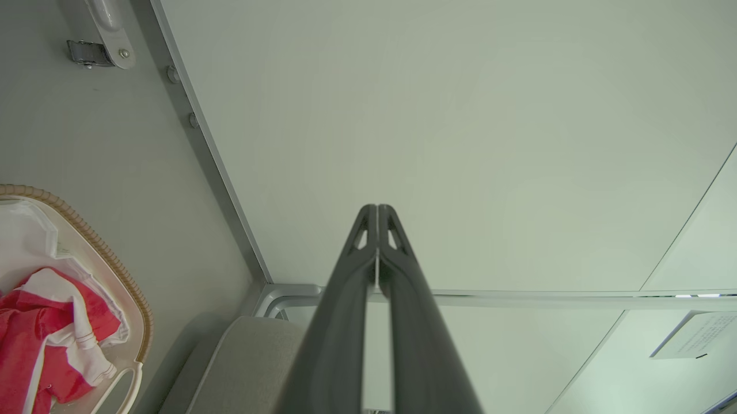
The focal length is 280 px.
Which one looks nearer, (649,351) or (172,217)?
(172,217)

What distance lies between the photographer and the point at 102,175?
1.520ft

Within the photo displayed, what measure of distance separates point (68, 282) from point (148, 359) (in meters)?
0.337

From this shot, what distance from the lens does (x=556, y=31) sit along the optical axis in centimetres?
44.3

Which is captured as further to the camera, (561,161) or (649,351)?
(649,351)

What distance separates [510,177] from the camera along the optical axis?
605mm

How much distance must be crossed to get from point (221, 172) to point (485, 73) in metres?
0.628

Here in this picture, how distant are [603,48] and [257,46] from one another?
599 mm

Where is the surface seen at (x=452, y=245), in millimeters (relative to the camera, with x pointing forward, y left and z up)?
(747, -221, -133)

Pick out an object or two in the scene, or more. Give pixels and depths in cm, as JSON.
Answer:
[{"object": "basket", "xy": [116, 270], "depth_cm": 35.2}]

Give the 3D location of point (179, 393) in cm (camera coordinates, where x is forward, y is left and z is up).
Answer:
(53.4, 38.1, -39.7)

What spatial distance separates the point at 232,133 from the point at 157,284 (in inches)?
14.18

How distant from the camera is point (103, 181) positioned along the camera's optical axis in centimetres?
46.7

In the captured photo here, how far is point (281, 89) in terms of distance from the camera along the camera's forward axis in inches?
22.07

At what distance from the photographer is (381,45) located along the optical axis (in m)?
0.500

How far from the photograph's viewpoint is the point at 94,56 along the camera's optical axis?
40.4 centimetres

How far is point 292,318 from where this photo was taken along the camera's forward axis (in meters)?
1.017
